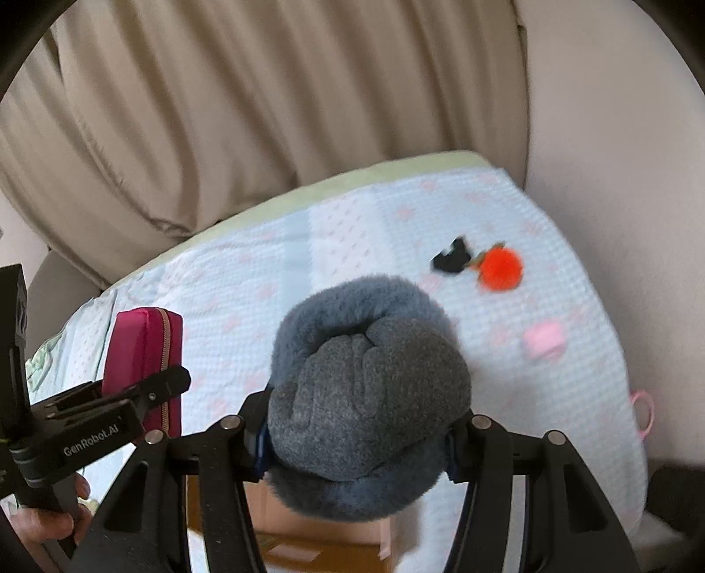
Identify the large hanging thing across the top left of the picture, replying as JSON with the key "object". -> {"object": "curtain"}
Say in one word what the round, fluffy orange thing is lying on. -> Blanket
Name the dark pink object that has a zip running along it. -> A zippered pouch
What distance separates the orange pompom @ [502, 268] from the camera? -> 401 millimeters
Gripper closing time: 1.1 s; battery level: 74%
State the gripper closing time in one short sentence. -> The gripper closing time is 1.1 s.
